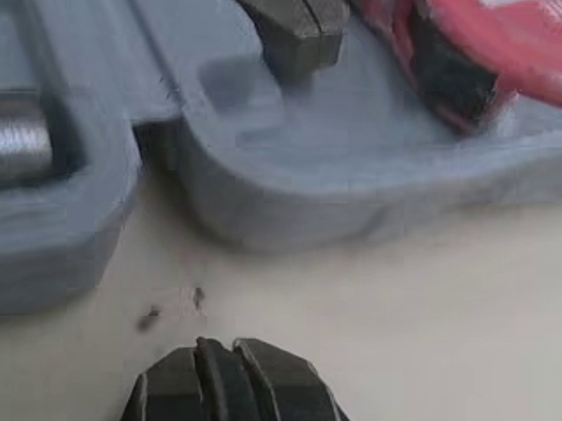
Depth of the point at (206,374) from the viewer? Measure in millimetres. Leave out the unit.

77

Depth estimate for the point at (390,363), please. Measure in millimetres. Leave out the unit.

107

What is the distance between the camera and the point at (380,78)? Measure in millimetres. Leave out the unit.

136

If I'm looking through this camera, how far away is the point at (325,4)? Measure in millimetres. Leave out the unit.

125

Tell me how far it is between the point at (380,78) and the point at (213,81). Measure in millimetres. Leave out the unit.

42

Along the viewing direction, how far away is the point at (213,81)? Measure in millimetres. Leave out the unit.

106

